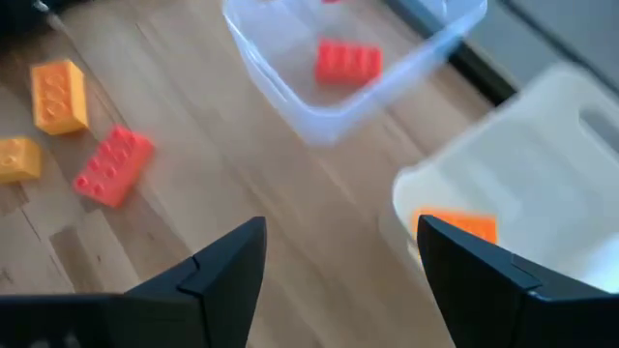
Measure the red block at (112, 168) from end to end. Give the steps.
Real size ≈ 6.4 cm
Edges: (93, 198), (136, 134)
Size in pixels = √((136 − 93)² + (198 − 134)²) = 77 px
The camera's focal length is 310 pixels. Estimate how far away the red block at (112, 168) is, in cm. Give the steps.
Depth = focal length × real size ÷ size in pixels = 310 × 6.4 ÷ 77 = 25.8 cm
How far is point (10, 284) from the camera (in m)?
0.250
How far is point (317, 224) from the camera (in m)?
0.282
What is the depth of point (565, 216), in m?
0.293
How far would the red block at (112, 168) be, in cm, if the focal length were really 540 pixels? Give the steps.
Depth = focal length × real size ÷ size in pixels = 540 × 6.4 ÷ 77 = 44.9 cm
